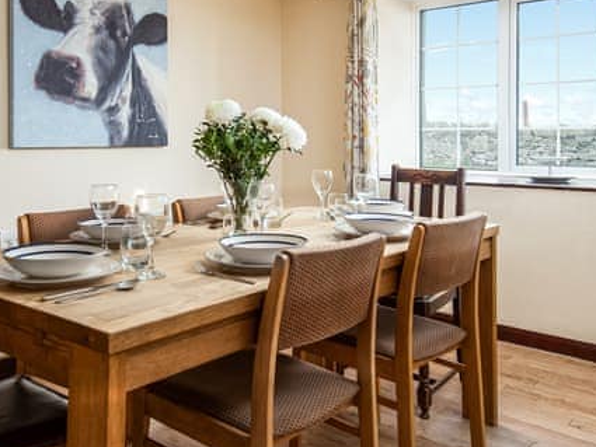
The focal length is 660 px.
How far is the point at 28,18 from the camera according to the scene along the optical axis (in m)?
3.07

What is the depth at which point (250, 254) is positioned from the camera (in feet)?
5.55

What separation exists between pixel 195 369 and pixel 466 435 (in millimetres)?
1270

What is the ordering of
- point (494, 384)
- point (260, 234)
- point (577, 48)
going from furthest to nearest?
point (577, 48)
point (494, 384)
point (260, 234)

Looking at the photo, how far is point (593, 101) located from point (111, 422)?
3425 mm

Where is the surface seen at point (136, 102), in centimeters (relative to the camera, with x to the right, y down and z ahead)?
(-89, -67, 361)

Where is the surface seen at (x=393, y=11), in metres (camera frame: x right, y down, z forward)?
(0.62, -1.38, 4.26)

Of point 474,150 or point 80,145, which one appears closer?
point 80,145

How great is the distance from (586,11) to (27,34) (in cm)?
302

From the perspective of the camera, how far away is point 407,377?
1963mm

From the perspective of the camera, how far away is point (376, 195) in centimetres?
286

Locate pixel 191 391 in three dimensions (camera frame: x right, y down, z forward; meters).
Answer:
(-0.27, 0.42, 1.64)

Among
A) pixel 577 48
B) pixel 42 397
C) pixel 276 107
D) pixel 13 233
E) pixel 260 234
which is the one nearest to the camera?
pixel 42 397

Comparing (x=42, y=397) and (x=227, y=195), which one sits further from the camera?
(x=227, y=195)

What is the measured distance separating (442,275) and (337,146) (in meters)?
2.45

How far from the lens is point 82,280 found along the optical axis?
1.52 metres

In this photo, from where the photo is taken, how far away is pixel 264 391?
147cm

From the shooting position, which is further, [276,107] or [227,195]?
[276,107]

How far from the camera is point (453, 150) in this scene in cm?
434

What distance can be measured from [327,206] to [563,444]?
4.17 feet

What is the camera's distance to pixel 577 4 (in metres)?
3.79

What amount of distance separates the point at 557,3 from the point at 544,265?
5.13ft

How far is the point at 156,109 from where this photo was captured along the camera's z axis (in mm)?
3724
